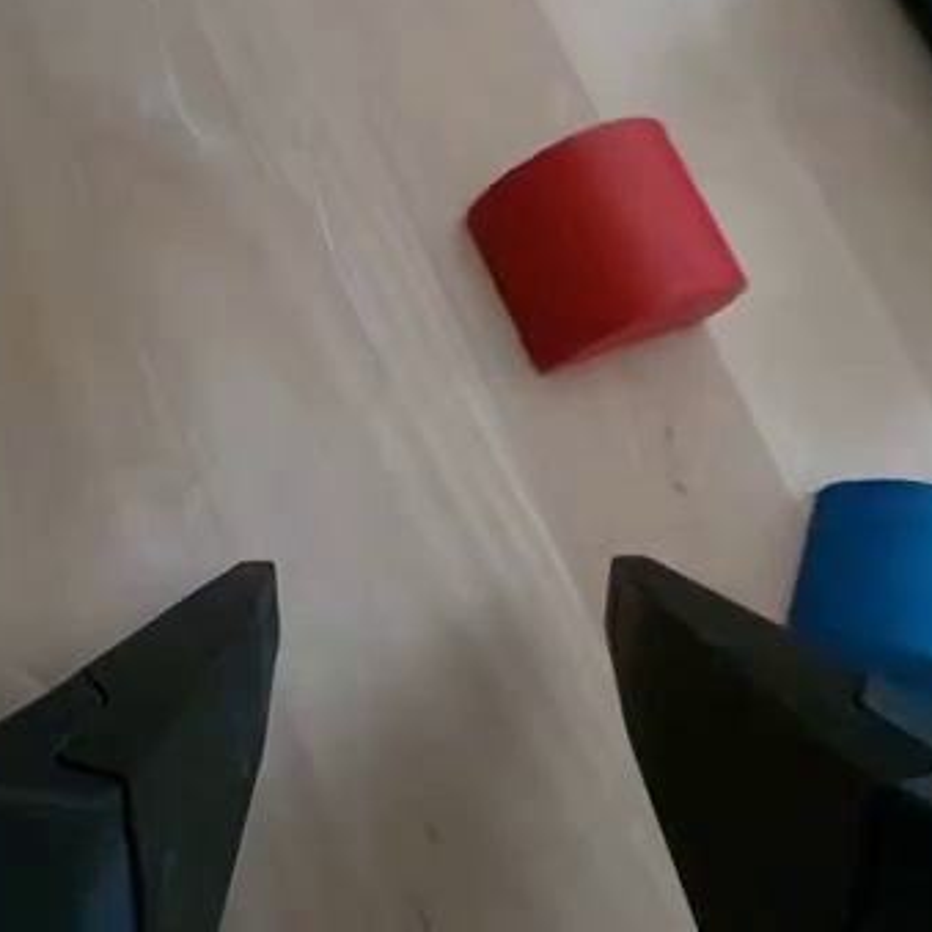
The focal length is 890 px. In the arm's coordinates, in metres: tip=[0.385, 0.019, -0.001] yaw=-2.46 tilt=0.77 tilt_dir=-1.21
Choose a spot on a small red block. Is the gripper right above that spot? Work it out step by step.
Small red block: at (597, 240)
Where the gripper would land: (419, 604)
Gap right in the image ≈ 0.023 m
Gap up in the image ≈ 0.051 m
Image right, in the arm's axes = (cos(yaw), sin(yaw)) = (cos(-2.46), sin(-2.46)) = (-0.777, -0.630)
Image up, in the arm's axes = (-sin(yaw), cos(yaw)) = (0.630, -0.777)
Move = gap right * image right + gap up * image up = 0.023 * (-0.777, -0.630) + 0.051 * (0.630, -0.777) = (0.014, -0.054) m
New position = tip + move = (0.385, 0.019) + (0.014, -0.054) = (0.399, -0.035) m
Length of the move = sqrt(0.014^2 + (-0.054)^2) = 0.056 m
Lined up (within 0.02 m)? 0.056 >= 0.02, so no
